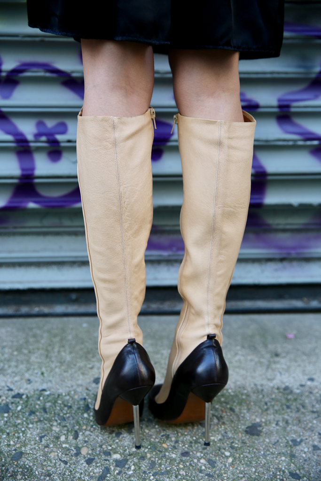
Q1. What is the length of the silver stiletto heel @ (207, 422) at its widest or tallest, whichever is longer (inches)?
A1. 2.6

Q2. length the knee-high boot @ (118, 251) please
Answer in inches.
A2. 17.0

